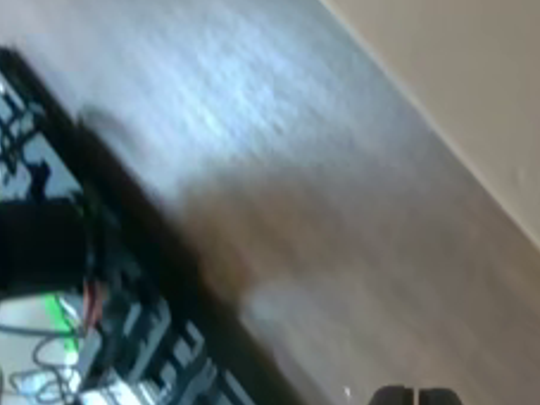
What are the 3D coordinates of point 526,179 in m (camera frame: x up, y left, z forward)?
(0.007, -0.080, 0.231)

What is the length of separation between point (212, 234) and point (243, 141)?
0.063 meters

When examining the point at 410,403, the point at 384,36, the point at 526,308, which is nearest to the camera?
the point at 410,403

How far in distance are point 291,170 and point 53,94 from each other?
24.4 cm

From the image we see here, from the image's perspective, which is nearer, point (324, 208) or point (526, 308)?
point (526, 308)

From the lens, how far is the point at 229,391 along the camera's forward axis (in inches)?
18.15

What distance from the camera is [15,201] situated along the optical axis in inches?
19.93

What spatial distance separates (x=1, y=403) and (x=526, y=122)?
2.310 m

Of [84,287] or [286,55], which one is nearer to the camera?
[286,55]

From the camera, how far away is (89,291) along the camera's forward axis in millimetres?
524

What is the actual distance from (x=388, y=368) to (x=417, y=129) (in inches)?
4.89

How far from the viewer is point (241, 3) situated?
46.7cm

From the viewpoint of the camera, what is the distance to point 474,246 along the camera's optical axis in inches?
14.30

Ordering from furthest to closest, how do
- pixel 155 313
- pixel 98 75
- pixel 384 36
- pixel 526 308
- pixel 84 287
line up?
pixel 98 75
pixel 84 287
pixel 155 313
pixel 526 308
pixel 384 36

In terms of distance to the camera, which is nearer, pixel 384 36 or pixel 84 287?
pixel 384 36

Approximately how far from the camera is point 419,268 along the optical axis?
0.386 m

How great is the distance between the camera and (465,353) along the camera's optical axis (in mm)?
371

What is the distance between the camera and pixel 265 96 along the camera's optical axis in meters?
0.456

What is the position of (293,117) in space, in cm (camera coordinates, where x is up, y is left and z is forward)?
(4.8, -1.5, 44.2)

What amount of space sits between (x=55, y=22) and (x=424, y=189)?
1.137ft

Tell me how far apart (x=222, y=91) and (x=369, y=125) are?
0.116 meters

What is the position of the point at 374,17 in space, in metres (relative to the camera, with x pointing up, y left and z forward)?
(0.066, -0.038, 0.270)

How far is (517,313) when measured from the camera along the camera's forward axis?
35.0 centimetres
